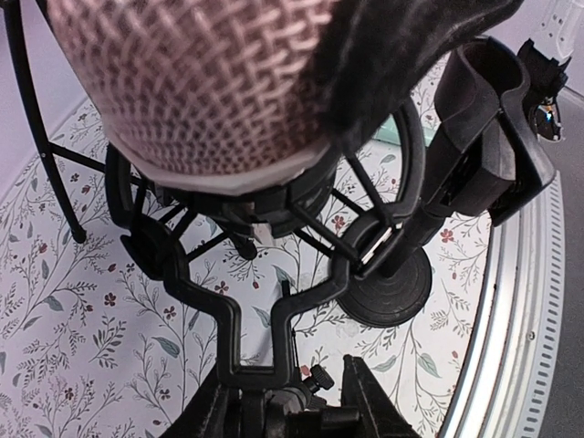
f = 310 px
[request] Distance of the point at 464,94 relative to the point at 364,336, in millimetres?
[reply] The distance is about 241 mm.
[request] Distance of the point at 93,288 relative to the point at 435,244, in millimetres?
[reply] The distance is about 404 mm.
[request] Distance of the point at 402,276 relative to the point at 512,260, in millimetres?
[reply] The distance is about 161 mm.
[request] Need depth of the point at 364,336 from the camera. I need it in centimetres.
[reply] 28.5 cm.
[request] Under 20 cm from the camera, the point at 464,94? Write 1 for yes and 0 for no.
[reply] 1
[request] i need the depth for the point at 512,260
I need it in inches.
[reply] I'd say 12.3 in.
